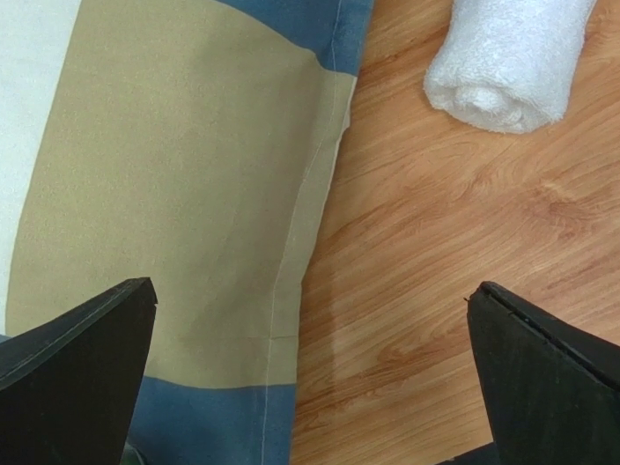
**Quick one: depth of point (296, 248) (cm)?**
Its depth is about 34.0 cm.

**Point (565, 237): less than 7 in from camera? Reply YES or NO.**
NO

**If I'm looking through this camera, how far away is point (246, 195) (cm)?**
It's about 29.8 cm away.

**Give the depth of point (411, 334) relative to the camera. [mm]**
Approximately 376 mm.

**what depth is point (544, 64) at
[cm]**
The camera is 29.3 cm from point (544, 64).

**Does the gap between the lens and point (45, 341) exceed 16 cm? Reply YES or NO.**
NO

